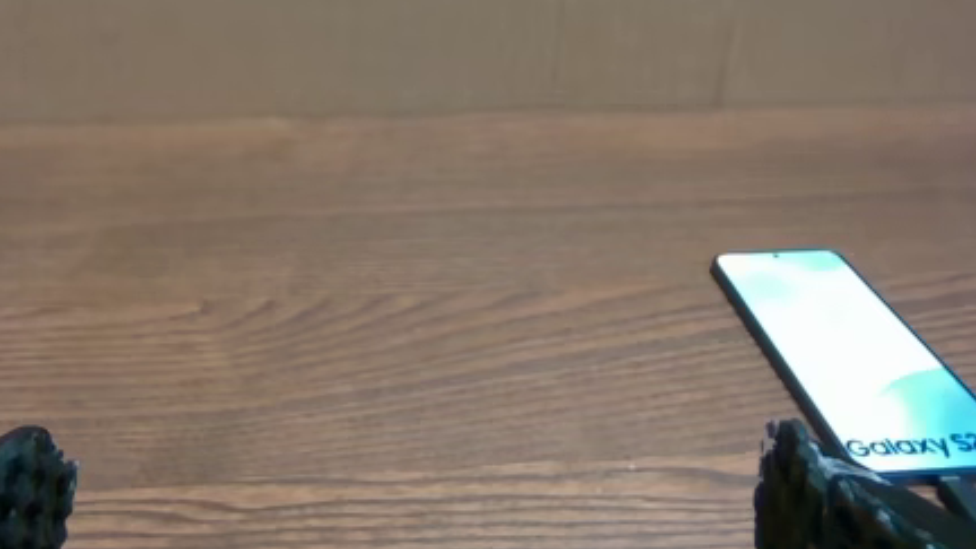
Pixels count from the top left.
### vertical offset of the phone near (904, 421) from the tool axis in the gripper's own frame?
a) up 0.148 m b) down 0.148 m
b) down 0.148 m

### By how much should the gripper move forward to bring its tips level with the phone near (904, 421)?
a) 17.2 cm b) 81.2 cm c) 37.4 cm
a) 17.2 cm

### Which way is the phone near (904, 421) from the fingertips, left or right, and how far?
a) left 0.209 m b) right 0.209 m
b) right 0.209 m

